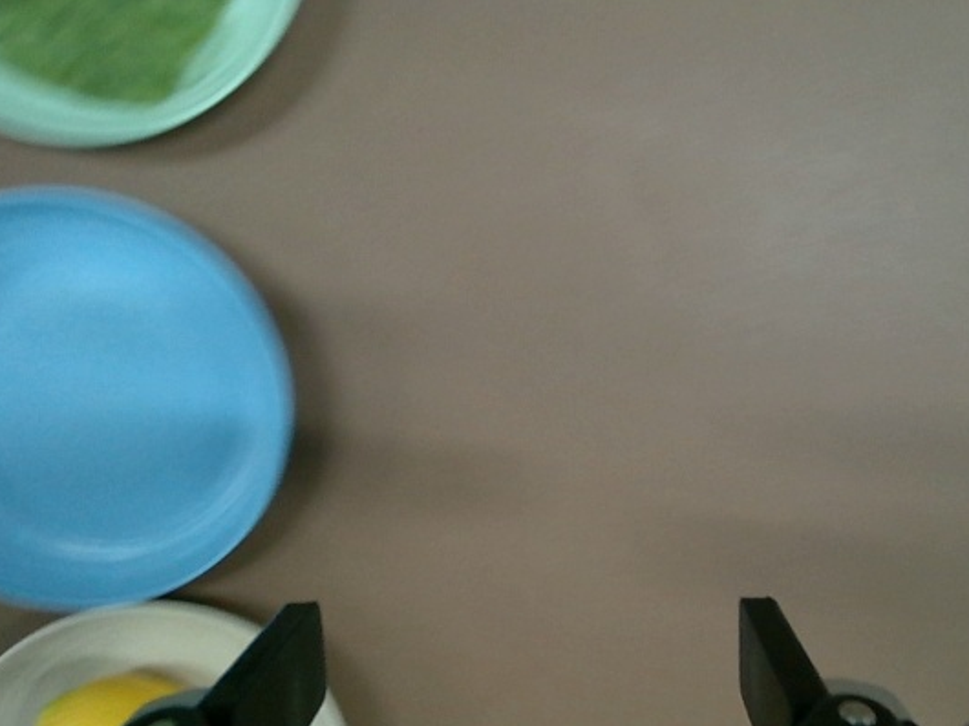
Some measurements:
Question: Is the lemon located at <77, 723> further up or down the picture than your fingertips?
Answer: Down

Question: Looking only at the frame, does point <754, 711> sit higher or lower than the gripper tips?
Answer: Lower

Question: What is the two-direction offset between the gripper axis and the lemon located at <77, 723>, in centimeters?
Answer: Left: 22.6 cm, down: 13.5 cm

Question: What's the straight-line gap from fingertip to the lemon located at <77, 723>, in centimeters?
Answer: 30.6 cm

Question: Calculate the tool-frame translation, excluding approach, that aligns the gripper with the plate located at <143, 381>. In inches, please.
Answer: Left: 7.9 in, up: 1.0 in

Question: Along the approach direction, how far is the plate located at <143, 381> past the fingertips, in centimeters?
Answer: 18.6 cm

